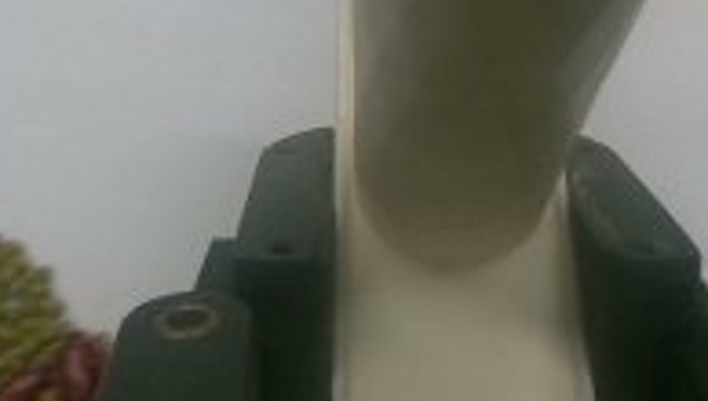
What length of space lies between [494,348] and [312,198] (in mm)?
26

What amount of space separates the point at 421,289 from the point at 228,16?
6.04 inches

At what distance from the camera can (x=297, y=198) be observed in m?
0.09

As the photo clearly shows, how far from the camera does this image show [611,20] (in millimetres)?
66

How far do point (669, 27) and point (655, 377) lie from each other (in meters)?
0.16

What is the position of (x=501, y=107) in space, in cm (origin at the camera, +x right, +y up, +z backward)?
(1.3, 0.8, -7.2)

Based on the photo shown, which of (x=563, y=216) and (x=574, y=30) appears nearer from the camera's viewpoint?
(x=574, y=30)

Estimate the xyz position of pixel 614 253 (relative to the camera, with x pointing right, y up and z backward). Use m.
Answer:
(0.026, -0.005, -0.079)

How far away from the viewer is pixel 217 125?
0.664 feet

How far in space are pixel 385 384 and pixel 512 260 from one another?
0.02 meters

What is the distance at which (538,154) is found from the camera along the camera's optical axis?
7.8 centimetres

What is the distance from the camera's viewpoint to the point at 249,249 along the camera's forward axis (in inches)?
3.22

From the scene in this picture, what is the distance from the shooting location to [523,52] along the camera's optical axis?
6.6 cm

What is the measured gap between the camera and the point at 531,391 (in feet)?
0.26

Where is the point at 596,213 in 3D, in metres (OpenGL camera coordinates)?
(0.027, -0.001, -0.086)

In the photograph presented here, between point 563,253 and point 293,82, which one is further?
point 293,82

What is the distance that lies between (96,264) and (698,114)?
0.507ft

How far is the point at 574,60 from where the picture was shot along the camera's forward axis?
0.07m

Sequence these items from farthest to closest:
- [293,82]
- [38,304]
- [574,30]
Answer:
1. [293,82]
2. [38,304]
3. [574,30]

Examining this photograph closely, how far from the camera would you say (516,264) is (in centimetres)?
8.8

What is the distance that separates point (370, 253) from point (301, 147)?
23mm

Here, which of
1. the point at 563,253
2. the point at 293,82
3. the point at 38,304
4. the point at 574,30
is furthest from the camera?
the point at 293,82
